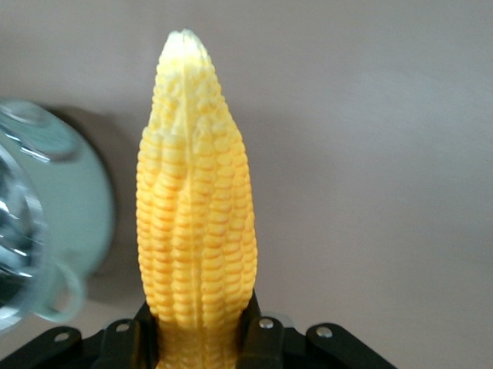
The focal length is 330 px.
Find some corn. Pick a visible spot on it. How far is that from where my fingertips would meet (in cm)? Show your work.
Where the fingertips would meet: pixel (204, 296), depth ≈ 16.4 cm
Corn: pixel (196, 240), depth ≈ 11.2 cm
Ahead = object depth - fingertip depth = 11.2 - 16.4 = -5.2 cm
Right of the fingertips ≈ 0.1 cm
Down from the fingertips ≈ -3.8 cm
Distance = √(ahead² + right² + down²) = √((-5.2)² + 0.1² + (-3.8)²) = 6.4 cm
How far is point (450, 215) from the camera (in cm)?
33.6
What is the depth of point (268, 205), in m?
0.378
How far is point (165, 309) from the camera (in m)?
0.120
